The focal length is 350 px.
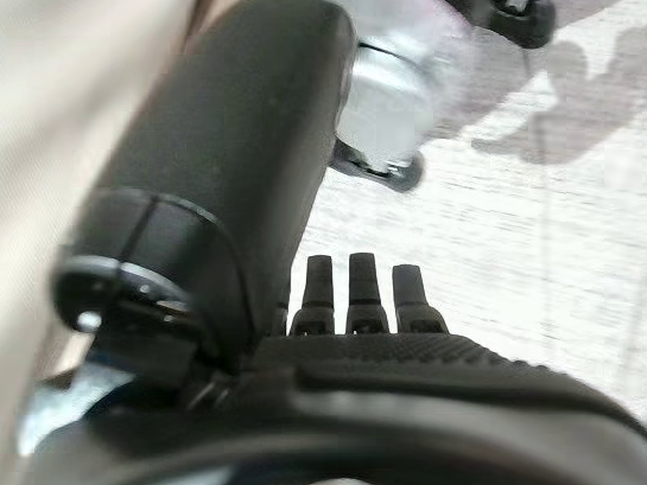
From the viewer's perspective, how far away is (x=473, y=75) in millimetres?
595

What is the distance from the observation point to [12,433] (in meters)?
0.403

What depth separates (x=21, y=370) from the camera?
0.387 m

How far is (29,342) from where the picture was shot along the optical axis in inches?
15.00

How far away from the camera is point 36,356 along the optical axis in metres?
0.395

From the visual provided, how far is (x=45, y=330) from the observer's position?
392 mm

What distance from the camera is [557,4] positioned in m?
0.566

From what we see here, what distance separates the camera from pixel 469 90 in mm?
595

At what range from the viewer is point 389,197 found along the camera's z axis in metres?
0.619
